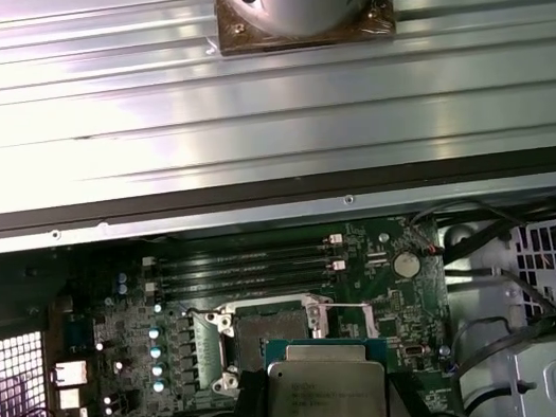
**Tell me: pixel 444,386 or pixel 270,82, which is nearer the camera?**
pixel 444,386

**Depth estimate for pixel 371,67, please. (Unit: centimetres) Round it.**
38

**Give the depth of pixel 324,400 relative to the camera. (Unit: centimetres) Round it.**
15

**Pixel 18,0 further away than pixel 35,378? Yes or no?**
Yes.

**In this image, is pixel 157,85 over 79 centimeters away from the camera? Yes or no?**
No.

